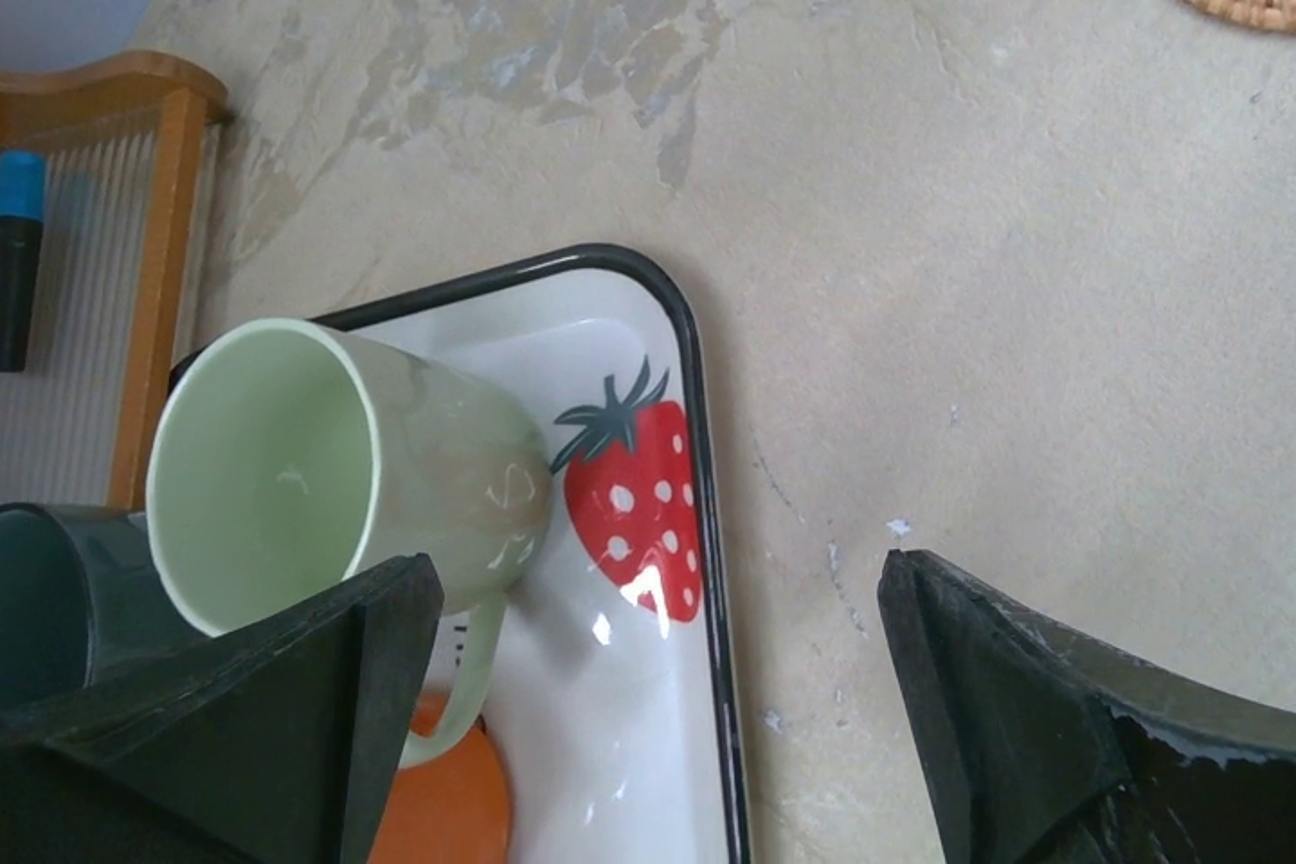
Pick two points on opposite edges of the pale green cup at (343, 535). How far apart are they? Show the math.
Real size ≈ 10.8 cm
Edge pixels: (149, 463), (502, 595)
Apparent size = √((502 − 149)² + (595 − 463)²) = 377 px
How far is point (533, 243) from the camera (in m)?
0.29
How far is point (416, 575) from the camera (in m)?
0.14
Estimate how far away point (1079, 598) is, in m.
0.21
